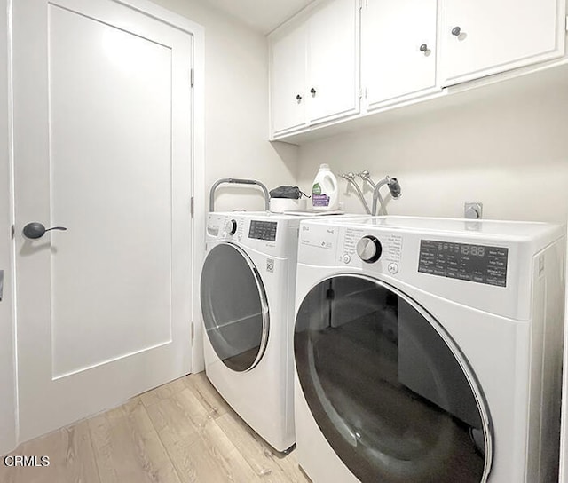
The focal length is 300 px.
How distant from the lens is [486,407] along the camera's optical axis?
2.11ft

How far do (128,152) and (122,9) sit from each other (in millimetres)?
702

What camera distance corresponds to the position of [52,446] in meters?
1.32

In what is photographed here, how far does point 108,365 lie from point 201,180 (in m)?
1.13

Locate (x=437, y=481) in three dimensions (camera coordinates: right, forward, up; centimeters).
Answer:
(37, 72, -58)

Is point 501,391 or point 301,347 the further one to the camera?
point 301,347

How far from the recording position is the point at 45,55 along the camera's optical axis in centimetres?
131

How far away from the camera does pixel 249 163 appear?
6.83 ft

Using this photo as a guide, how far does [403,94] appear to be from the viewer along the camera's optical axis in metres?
1.37

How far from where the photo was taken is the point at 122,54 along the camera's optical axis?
152 cm

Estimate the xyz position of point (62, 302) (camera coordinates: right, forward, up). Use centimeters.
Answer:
(-104, 141, -29)

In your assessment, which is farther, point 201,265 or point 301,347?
point 201,265

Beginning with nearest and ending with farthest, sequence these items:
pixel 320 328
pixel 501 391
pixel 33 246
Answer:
pixel 501 391, pixel 320 328, pixel 33 246

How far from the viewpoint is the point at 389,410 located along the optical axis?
2.71 feet

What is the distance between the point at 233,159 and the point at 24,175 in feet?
3.57

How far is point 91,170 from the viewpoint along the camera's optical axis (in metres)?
1.46

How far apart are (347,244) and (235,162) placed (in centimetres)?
132

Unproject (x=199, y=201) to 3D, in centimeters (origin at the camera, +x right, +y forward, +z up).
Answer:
(-52, 185, 25)

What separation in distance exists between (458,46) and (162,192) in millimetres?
1552

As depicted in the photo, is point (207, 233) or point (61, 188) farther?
point (207, 233)

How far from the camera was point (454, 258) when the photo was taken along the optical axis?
69cm

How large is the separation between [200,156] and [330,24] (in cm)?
103

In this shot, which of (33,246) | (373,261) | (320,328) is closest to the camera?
(373,261)
